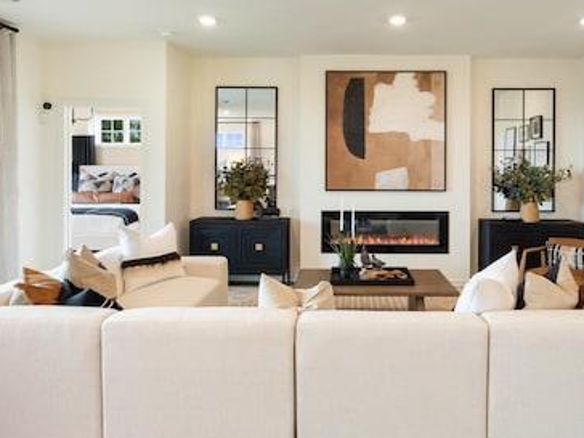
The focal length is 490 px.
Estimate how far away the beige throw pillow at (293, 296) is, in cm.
232.2
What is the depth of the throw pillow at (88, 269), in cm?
250.6
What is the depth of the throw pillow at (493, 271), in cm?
238.9
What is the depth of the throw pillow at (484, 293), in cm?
224.6
